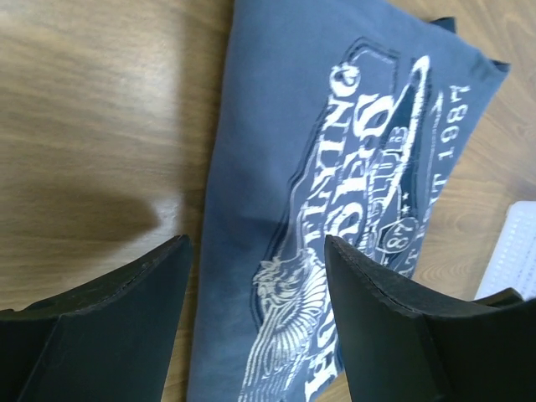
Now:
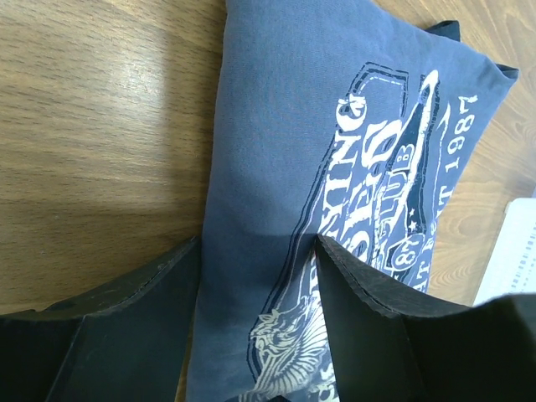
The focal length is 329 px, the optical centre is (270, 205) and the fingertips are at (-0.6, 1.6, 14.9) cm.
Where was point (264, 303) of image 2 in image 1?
[265, 250]
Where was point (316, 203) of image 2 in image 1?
[310, 160]
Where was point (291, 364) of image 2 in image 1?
[292, 318]
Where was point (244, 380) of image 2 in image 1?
[247, 328]
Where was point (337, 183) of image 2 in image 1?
[331, 145]
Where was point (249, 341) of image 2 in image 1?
[252, 286]
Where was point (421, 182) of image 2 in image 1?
[414, 166]
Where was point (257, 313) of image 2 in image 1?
[259, 259]
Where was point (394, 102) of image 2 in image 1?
[386, 78]
